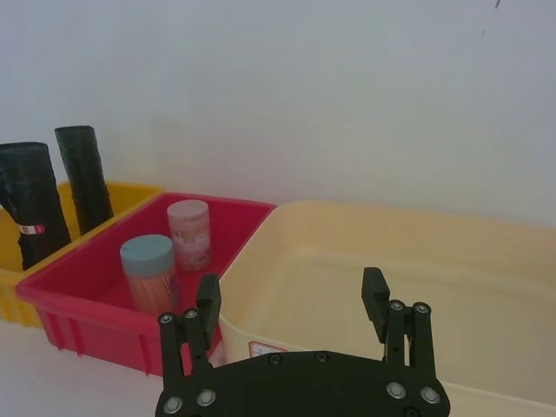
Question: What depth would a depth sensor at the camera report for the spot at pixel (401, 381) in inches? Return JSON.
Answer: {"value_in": 4.1}

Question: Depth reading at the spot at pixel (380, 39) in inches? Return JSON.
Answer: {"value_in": 14.5}

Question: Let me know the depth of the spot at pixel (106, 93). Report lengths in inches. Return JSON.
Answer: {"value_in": 21.0}

